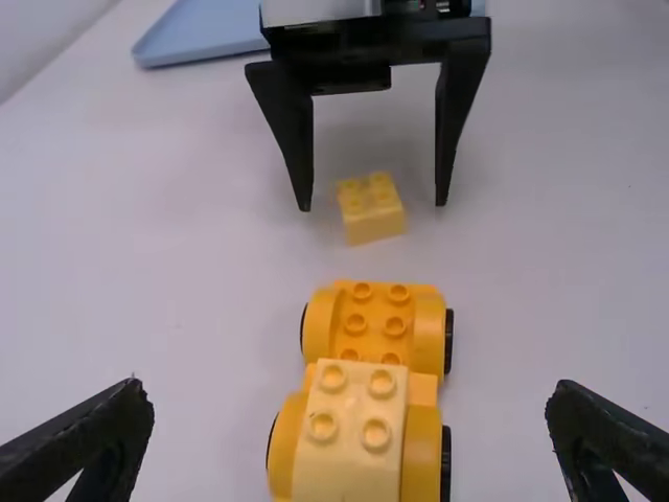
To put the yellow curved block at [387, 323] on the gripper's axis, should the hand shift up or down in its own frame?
Down
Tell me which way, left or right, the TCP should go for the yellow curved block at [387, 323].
Right
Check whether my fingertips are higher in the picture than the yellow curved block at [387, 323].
No
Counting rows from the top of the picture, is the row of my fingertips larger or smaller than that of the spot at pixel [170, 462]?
Smaller
